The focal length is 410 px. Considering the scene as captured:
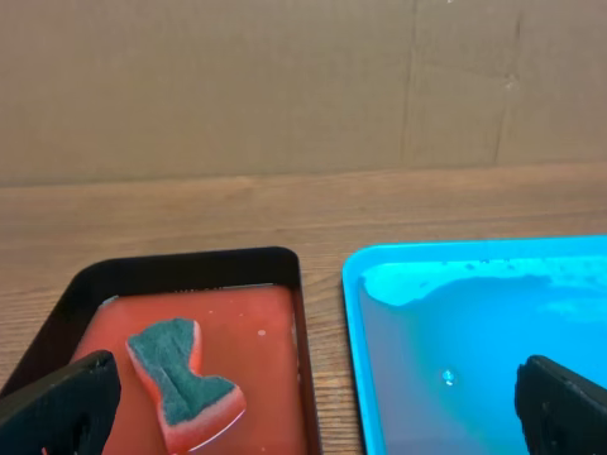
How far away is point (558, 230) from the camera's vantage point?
0.448 m

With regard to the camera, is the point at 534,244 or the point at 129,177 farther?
the point at 129,177

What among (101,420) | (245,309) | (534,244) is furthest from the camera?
(534,244)

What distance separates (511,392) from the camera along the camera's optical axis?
0.884 feet

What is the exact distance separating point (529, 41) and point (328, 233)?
1.265 feet

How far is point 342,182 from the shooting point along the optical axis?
0.583 m

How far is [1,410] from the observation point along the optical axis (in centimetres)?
6.6

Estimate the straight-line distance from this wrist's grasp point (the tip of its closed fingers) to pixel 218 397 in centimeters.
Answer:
17.5

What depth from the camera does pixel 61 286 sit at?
40.0 centimetres

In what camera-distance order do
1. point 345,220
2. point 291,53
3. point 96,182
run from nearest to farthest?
point 345,220 → point 291,53 → point 96,182

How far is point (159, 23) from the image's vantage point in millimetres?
524

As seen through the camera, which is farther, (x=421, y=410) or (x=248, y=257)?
(x=248, y=257)

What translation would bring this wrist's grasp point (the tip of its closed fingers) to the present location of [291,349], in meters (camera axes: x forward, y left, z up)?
(0.217, 0.012, -0.059)

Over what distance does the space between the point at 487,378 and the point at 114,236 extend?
16.09 inches

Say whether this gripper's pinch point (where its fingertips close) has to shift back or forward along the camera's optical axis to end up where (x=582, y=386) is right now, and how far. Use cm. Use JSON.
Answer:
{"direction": "back", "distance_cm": 2.2}

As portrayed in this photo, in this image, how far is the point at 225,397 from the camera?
0.820ft

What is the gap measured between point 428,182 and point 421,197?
0.163 feet

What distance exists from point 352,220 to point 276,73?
0.230m

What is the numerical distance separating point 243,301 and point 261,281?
0.085 feet

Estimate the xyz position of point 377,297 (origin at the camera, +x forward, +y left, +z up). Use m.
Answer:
(0.360, -0.065, -0.062)

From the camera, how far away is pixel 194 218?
51.0 cm

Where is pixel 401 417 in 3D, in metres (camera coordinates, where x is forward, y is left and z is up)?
(0.258, -0.063, -0.121)

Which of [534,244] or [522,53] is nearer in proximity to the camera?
[534,244]

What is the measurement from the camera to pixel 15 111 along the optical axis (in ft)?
1.885

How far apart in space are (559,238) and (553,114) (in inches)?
10.97

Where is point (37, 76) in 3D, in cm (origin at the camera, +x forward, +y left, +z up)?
(55.2, 35.2, 20.0)

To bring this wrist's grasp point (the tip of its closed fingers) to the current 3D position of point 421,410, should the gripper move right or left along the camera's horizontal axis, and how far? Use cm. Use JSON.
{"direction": "right", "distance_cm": 7.4}
